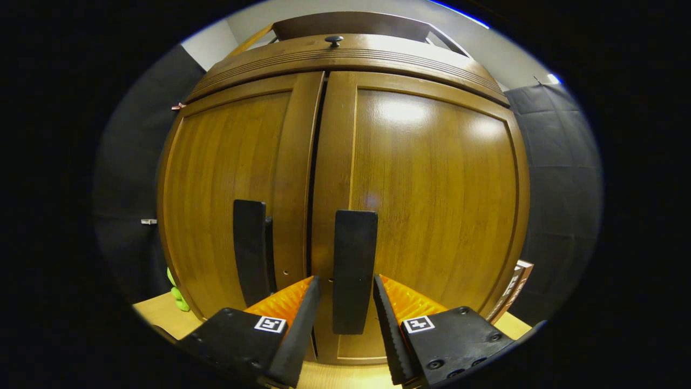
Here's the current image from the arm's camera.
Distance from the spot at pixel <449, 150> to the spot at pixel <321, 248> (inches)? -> 6.5 inches
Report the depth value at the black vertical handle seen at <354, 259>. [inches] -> 4.6 inches
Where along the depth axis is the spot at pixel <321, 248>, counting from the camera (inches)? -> 5.8 inches
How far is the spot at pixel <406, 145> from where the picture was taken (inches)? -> 5.9 inches
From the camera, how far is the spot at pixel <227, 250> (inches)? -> 6.0 inches
